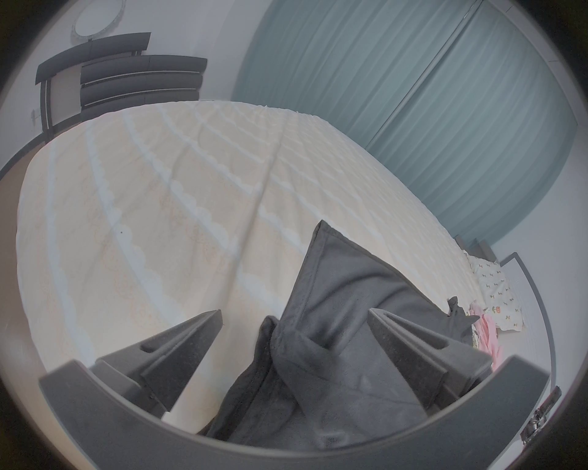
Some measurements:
(1) Guess how far pixel (x=251, y=162) is from the lens. Reply in plain English.
Solution: The depth at pixel (x=251, y=162) is 25.4 cm.
(2) Can you estimate how far pixel (x=379, y=116) is from pixel (x=186, y=161)? Reply in plain English.
Solution: Going straight from pixel (x=186, y=161) to pixel (x=379, y=116) covers 149.1 cm.
(3) Check whether the distance from the camera to pixel (x=379, y=116) is below 200 cm. Answer yes or no.
Solution: Yes
(4) For this image, determine the depth of pixel (x=260, y=319). Reply in plain English.
Solution: The range from the camera to pixel (x=260, y=319) is 12.2 cm.
(5) Do you think pixel (x=243, y=132) or pixel (x=186, y=161) is closer to the camera? Reply in plain English.
Solution: Between pixel (x=243, y=132) and pixel (x=186, y=161), the lens is nearest to pixel (x=186, y=161).
(6) the depth at pixel (x=280, y=191)? Reply in plain English.
Solution: The distance between the lens and pixel (x=280, y=191) is 23.6 cm.
(7) how far is it pixel (x=260, y=319) to pixel (x=280, y=191)
Reply in plain English.
Solution: From pixel (x=260, y=319) to pixel (x=280, y=191) it is 17.8 cm.
(8) What's the z-distance of pixel (x=339, y=117) from the camera? Reply in plain English.
Solution: The z-distance from the camera to pixel (x=339, y=117) is 119.2 cm.
